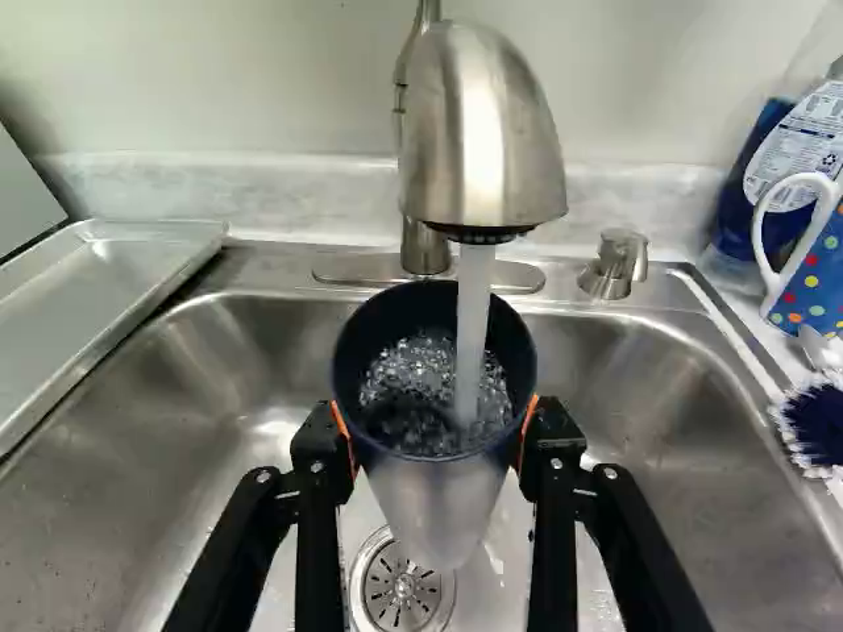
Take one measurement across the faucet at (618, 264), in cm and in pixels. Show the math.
Actual size ≈ 7.0 cm
Edge pixels: (602, 297), (635, 232)
Size in the image = √((635 − 602)² + (297 − 232)²) = 73 px
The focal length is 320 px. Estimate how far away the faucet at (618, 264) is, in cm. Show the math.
Depth = focal length × actual size ÷ size in the image = 320 × 7.0 ÷ 73 = 30.7 cm
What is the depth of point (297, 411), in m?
0.44
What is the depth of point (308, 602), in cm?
8.2
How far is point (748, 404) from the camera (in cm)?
23.8
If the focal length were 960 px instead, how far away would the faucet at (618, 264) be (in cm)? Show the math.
Depth = focal length × actual size ÷ size in the image = 960 × 7.0 ÷ 73 = 92.1 cm
